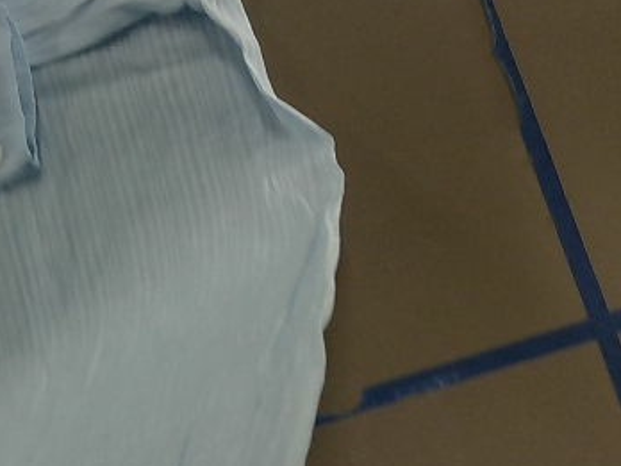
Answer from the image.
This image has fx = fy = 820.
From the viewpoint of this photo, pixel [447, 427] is 16.1 inches away.
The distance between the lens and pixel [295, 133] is 16.4 inches.
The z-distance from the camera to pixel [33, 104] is 16.5 inches.
